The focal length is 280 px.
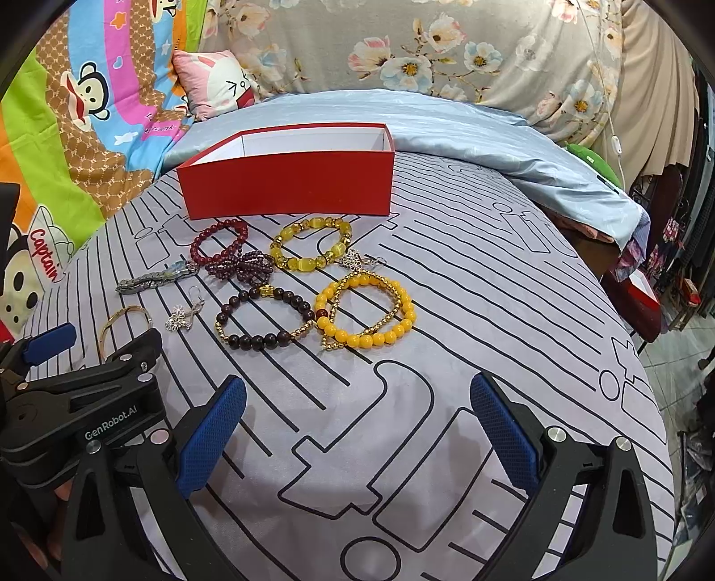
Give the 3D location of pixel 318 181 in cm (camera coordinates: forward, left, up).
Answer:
(24.0, 3.8, 11.1)

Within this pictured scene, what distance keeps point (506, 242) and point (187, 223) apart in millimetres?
343

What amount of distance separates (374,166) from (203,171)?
172mm

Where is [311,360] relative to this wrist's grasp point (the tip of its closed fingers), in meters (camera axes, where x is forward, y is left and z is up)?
(0.024, 0.028, 0.002)

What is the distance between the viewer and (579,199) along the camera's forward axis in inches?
16.10

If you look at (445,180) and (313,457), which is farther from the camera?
(445,180)

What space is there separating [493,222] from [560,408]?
0.678ft

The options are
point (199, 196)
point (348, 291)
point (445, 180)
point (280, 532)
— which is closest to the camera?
point (280, 532)

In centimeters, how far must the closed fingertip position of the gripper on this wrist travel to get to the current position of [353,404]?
1.8

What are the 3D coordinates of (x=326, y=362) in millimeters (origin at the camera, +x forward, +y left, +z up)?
(153, 18, -35)

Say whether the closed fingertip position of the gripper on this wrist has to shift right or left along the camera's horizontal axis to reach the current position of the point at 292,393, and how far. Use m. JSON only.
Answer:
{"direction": "left", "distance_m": 0.036}

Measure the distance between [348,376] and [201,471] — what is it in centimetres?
9.4

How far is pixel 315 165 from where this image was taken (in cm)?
22.8

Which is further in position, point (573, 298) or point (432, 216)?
point (432, 216)

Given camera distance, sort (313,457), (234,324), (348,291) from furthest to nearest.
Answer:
(348,291)
(234,324)
(313,457)

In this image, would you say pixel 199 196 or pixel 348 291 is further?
pixel 199 196

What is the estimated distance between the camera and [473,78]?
83.1 centimetres

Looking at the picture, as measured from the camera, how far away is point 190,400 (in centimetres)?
12.8

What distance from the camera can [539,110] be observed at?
0.804 metres

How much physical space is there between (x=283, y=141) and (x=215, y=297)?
0.301 m

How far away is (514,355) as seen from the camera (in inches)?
6.03

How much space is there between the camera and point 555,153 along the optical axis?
2.039 feet

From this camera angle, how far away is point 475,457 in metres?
0.111

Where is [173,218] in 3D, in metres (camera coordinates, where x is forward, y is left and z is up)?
(0.277, 0.232, 0.103)

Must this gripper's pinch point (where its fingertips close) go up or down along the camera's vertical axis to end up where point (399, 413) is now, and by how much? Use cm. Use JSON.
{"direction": "down", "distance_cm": 2.1}

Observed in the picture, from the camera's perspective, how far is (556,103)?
725 mm
